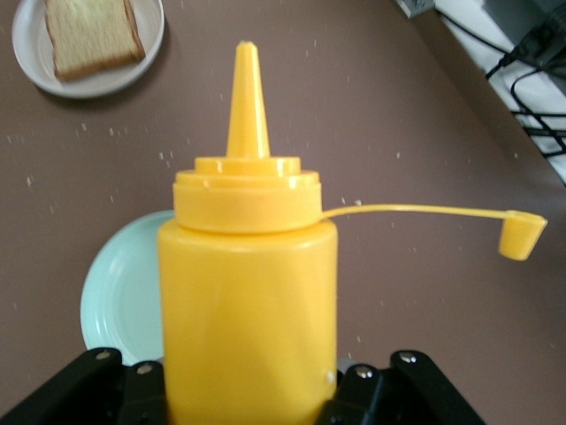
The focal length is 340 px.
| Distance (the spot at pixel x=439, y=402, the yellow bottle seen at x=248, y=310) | 53 millimetres |
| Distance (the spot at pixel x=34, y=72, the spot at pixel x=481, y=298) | 604 millimetres |
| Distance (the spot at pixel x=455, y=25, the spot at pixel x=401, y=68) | 97 millimetres |
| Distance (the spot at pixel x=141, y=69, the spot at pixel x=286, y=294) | 437 millimetres |
